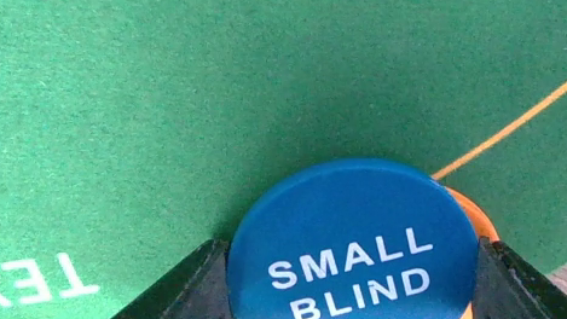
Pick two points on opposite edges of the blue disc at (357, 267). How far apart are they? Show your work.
Physical size: about 4.7 cm
Edges: (227, 267), (475, 267)
Apparent size = 475 - 227 = 248 px
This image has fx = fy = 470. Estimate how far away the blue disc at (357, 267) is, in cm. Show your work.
Distance = focal length * physical size / apparent size = 470 * 4.7 / 248 = 8.9 cm
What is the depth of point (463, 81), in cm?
8.7
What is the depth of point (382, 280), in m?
0.09
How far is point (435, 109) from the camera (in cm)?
8.9
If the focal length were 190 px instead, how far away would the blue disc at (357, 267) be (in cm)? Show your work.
Distance = focal length * physical size / apparent size = 190 * 4.7 / 248 = 3.6 cm
